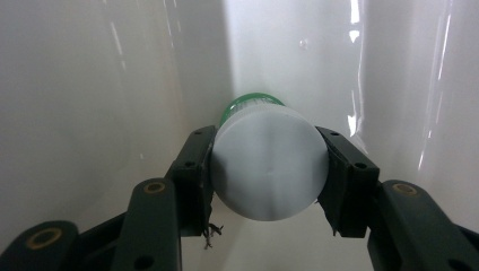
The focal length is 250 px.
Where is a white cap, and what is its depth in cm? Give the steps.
Pixel: (270, 159)
Edge pixels: (213, 154), (327, 171)
Size in pixels = sqrt((327 - 213)^2 + (171 - 154)^2) = 115 px
Physical size ≈ 4.0 cm
Distance = focal length * physical size / size in pixels = 250 * 4.0 / 115 = 8.7 cm
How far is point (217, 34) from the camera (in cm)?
13.9
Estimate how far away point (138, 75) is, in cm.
14.6
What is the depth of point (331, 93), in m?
0.148
